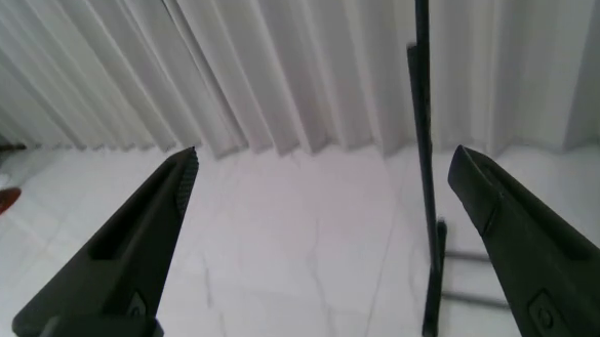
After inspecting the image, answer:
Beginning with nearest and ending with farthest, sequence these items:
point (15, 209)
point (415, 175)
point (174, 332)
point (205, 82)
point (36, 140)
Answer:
point (174, 332) → point (415, 175) → point (205, 82) → point (15, 209) → point (36, 140)

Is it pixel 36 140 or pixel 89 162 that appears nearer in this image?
pixel 89 162

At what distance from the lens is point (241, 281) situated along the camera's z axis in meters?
1.192

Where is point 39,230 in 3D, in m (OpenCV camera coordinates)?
(-1.462, 0.352, 1.833)

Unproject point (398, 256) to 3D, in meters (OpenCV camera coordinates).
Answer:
(0.324, 0.291, 1.101)

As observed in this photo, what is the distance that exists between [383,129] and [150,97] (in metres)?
1.249

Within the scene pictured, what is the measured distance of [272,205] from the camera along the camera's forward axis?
1441 mm

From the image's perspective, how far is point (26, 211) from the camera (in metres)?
2.037

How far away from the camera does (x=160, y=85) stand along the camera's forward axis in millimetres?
1796

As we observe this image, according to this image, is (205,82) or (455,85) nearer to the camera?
(455,85)

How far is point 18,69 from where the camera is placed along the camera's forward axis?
209.1cm

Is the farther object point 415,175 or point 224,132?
point 224,132

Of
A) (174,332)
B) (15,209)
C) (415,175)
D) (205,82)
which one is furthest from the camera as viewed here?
(15,209)

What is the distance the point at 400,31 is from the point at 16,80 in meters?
2.479

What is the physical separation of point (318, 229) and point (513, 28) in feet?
3.088

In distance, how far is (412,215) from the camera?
1.204 metres

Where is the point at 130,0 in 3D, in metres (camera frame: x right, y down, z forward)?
(-0.710, -0.706, 1.370)

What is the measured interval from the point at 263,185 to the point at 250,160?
0.237m

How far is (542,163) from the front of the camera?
1.212 meters

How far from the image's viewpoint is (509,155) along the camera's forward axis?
4.216 ft

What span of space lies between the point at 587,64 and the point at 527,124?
0.947 ft

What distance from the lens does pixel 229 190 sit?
1.600 m

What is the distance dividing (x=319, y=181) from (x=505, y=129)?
76.0cm
